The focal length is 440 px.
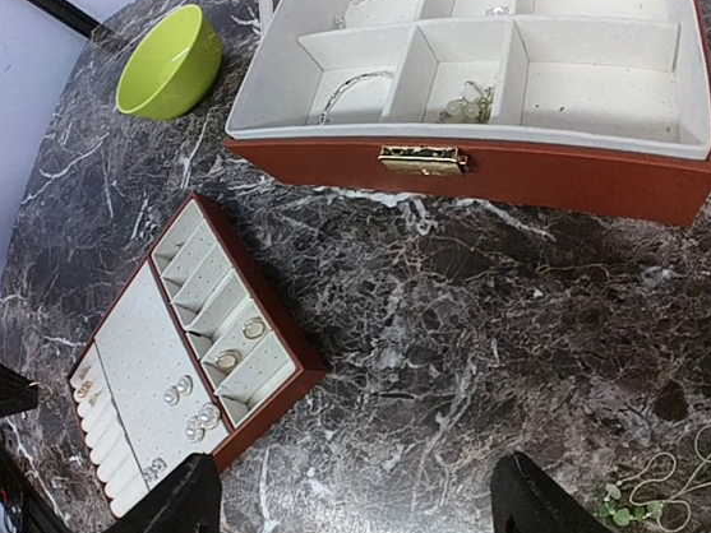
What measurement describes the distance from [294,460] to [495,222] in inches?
6.45

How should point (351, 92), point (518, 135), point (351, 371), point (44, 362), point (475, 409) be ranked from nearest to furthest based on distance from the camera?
point (518, 135) < point (475, 409) < point (351, 371) < point (351, 92) < point (44, 362)

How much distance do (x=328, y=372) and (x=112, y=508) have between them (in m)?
0.21

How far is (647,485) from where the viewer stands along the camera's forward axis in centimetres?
14.0

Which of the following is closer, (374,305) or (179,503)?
(179,503)

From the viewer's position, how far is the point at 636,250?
0.17 meters

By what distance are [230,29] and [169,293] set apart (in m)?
0.26

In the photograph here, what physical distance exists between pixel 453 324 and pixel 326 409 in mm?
80

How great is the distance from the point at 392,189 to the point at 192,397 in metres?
0.17

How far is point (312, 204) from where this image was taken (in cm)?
25.9

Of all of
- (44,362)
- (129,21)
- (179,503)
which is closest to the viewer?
(179,503)

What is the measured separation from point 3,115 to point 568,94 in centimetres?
82.3

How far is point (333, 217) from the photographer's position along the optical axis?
9.81 inches

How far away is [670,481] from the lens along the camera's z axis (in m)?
0.14

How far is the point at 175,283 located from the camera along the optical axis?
0.27 m

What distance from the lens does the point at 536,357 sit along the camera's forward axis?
178 mm

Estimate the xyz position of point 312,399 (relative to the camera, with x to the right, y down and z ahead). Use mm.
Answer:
(-23, 71, 227)

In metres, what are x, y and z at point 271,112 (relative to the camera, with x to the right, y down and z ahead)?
(-0.050, -0.090, 0.243)

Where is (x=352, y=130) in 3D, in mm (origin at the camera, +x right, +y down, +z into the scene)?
(-1, -58, 180)

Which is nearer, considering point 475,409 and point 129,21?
point 475,409

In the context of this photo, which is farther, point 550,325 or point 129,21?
point 129,21

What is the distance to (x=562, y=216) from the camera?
0.614 ft

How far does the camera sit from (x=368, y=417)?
0.21 metres
